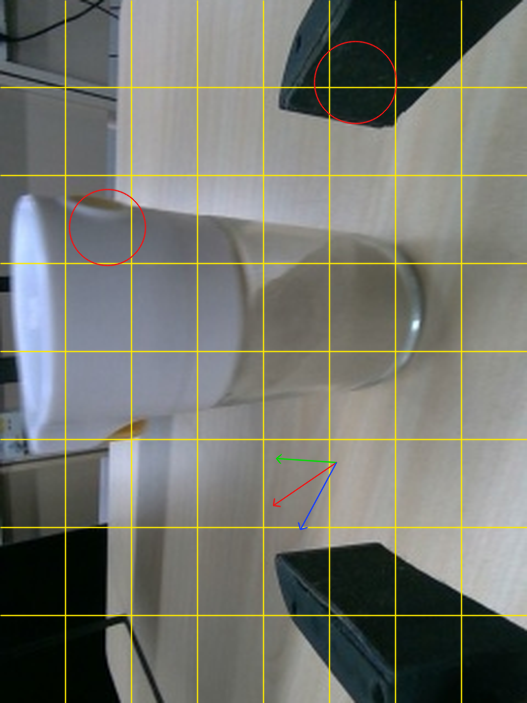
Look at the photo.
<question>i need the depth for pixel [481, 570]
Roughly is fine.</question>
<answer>Pixel [481, 570] lies at roughly 173 millimeters from the camera.</answer>
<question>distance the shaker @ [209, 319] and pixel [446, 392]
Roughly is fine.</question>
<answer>The Euclidean distance from the shaker @ [209, 319] to pixel [446, 392] measures 102 millimeters.</answer>
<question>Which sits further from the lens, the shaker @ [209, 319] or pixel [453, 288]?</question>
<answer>Checking pixel [453, 288] against the shaker @ [209, 319], the farther from the camera turns out to be pixel [453, 288].</answer>
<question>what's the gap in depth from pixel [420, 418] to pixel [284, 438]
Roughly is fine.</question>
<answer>Pixel [284, 438] sits deeper in the scene than pixel [420, 418], by 86 millimeters.</answer>
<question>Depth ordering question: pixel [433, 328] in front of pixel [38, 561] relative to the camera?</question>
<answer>yes</answer>
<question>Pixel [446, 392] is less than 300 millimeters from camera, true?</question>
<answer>yes</answer>
